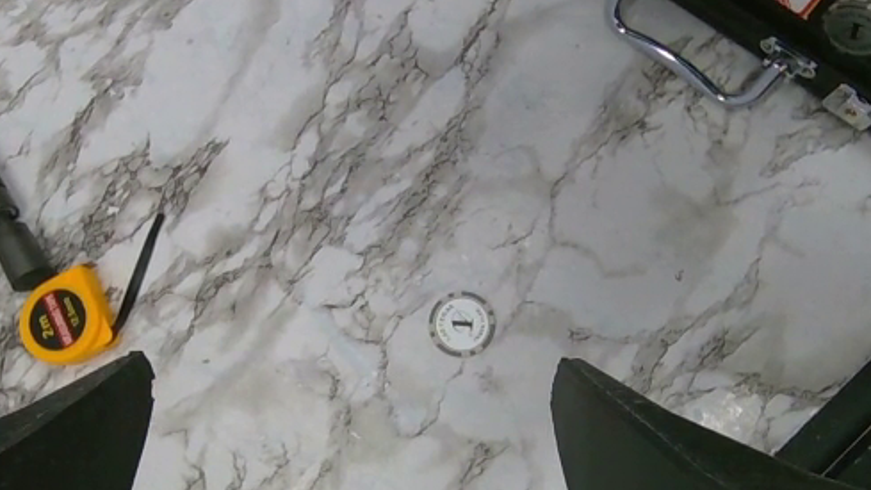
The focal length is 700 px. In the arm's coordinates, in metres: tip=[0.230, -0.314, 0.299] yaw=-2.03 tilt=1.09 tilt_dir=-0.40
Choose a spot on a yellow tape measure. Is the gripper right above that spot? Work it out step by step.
Yellow tape measure: at (66, 312)
Where the gripper would land: (429, 415)
Error right in the picture ≈ -0.230 m
Error up in the picture ≈ 0.066 m
Picture right, in the arm's axes = (cos(yaw), sin(yaw)) = (cos(-2.03), sin(-2.03)) = (-0.443, -0.896)
Picture up, in the arm's axes = (-sin(yaw), cos(yaw)) = (0.896, -0.443)
Move = error right × picture right + error up × picture up = -0.230 × (-0.443, -0.896) + 0.066 × (0.896, -0.443) = (0.161, 0.177) m
Target = tip + move = (0.230, -0.314) + (0.161, 0.177) = (0.391, -0.137) m
Length of the move = √(0.161² + 0.177²) = 0.239 m
Lined up (within 0.02 m)? 0.239 ≥ 0.02, so no
